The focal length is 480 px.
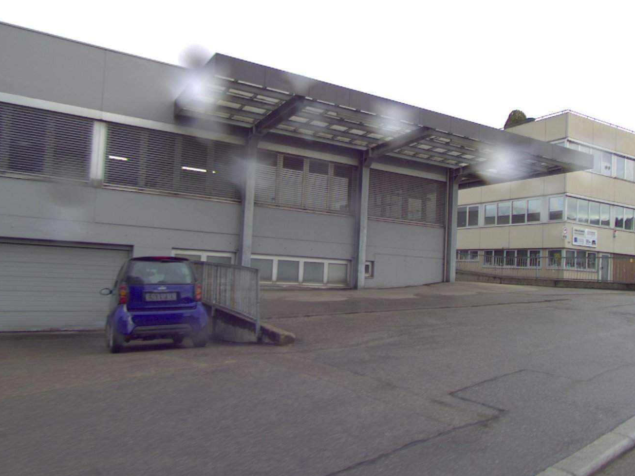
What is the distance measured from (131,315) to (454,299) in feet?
31.2

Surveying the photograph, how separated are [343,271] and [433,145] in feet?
17.8

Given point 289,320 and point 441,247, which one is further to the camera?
point 441,247

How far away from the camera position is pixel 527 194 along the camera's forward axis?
31725 mm

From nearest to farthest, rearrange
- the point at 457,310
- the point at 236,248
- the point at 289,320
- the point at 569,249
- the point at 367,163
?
the point at 289,320 < the point at 457,310 < the point at 236,248 < the point at 367,163 < the point at 569,249

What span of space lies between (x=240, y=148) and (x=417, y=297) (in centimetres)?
729

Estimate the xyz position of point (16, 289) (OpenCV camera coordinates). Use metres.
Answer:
(-8.08, 1.33, 12.83)

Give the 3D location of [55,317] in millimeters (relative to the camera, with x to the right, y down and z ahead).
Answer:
(-7258, 2124, 13227)

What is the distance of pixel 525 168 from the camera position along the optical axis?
18270 millimetres

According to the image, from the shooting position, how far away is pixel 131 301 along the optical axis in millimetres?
7648

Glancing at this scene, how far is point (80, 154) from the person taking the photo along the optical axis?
13.4m

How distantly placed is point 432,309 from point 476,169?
30.9 ft

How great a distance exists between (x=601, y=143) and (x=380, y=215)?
66.4 ft

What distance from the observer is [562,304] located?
13.1m

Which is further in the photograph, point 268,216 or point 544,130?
point 544,130

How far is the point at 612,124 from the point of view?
1242 inches

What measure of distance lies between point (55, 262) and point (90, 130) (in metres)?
3.72

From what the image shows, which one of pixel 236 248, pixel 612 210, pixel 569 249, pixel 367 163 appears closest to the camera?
pixel 236 248

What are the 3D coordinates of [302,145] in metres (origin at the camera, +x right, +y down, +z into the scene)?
(-0.51, -3.10, 16.99)

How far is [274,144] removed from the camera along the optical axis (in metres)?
16.4

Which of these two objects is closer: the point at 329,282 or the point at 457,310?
the point at 457,310

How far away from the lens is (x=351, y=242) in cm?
1787

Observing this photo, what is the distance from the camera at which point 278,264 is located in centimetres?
1660
